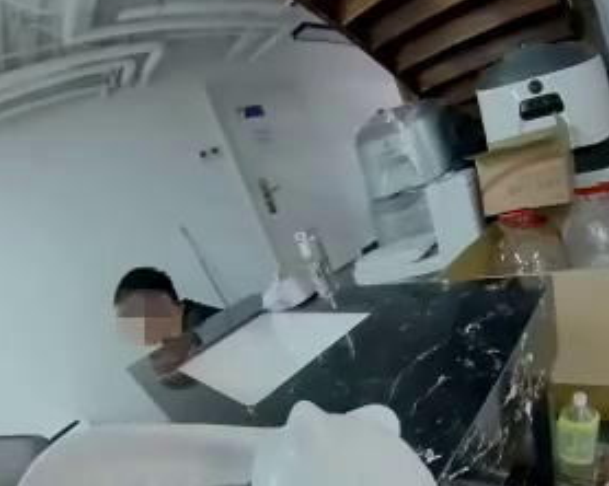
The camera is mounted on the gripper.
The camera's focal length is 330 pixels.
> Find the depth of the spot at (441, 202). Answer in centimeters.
Roughly 120.8 cm.
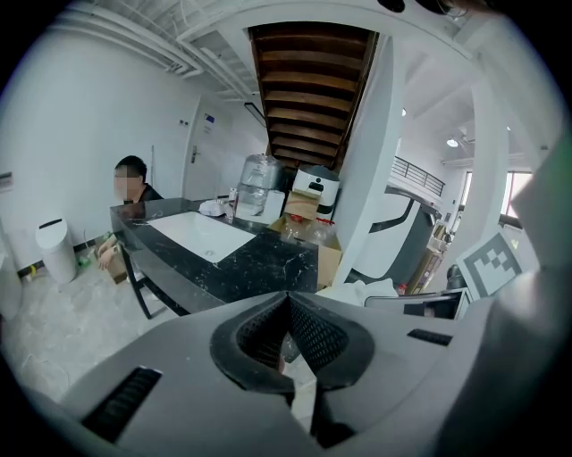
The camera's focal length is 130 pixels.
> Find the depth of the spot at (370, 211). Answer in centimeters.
Roughly 77.7 cm.
